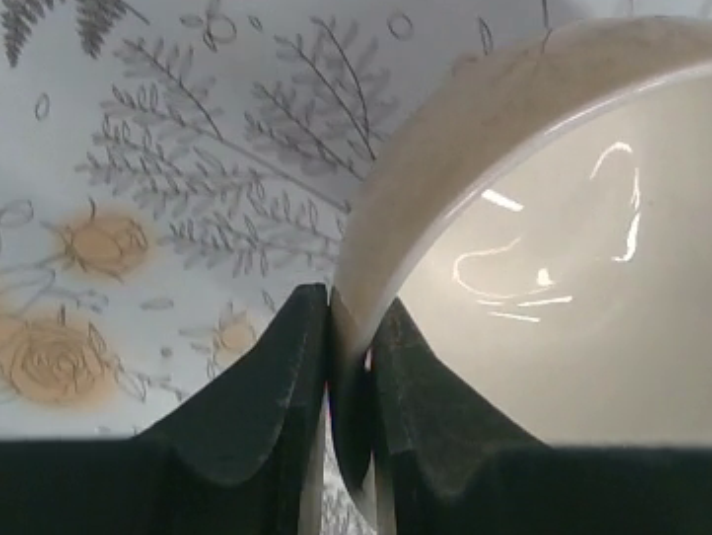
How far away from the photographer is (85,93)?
191mm

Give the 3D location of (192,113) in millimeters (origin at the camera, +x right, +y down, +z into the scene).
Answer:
(-42, -40, 196)

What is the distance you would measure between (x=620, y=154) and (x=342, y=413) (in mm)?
101

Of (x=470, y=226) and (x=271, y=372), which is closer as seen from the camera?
(x=271, y=372)

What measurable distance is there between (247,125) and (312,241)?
0.121 feet

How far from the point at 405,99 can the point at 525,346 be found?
0.231ft

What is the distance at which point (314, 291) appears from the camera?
142mm

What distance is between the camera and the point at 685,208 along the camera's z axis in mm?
178

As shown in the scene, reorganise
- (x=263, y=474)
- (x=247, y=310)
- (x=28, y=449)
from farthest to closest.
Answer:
(x=247, y=310), (x=263, y=474), (x=28, y=449)

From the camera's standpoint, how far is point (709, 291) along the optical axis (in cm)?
17.7

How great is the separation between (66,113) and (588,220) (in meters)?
0.133

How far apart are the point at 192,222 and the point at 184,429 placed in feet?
0.430

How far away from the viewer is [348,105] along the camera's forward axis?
201mm

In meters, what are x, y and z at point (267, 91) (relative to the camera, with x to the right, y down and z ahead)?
(-0.023, -0.045, 0.197)

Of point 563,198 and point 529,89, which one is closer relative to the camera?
point 529,89

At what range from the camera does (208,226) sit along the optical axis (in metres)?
0.209

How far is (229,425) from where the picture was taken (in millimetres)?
83

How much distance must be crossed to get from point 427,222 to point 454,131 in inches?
0.71

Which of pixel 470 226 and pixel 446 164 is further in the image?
pixel 470 226

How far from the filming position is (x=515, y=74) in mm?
117

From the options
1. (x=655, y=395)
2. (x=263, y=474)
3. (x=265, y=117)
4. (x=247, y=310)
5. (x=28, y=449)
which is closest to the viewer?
(x=28, y=449)

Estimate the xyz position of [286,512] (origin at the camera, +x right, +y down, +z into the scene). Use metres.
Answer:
(-0.006, 0.022, 0.072)

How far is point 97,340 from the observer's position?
21.7cm
